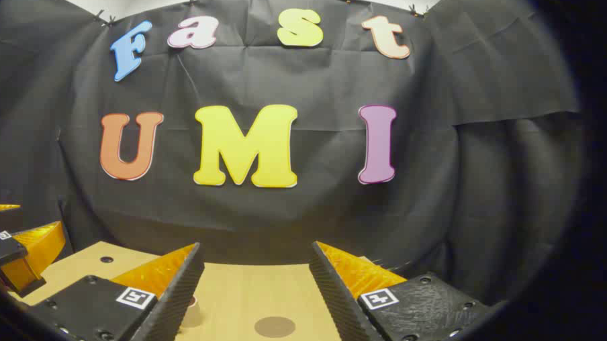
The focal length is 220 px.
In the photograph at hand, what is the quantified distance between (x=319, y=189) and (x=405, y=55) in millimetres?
804

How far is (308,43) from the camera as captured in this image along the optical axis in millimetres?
789

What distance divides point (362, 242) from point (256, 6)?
123.7 centimetres

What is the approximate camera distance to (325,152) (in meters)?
0.759

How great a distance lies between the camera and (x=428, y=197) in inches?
31.56

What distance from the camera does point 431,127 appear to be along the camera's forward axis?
816 millimetres

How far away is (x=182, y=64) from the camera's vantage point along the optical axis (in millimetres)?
704

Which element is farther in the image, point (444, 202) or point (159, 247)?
point (444, 202)

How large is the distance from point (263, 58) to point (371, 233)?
0.864m

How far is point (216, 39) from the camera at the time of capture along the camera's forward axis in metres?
0.735

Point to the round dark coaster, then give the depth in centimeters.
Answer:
[275, 326], 39.9 centimeters

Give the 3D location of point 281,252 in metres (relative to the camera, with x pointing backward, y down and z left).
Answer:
(-0.746, 0.331, 0.066)

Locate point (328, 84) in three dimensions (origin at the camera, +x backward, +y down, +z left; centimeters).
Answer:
(-78.6, -36.5, -10.6)

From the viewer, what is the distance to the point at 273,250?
74.1cm

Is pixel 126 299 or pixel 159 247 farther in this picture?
pixel 159 247

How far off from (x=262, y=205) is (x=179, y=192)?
305 mm

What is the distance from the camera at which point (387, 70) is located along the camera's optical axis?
2.660 feet
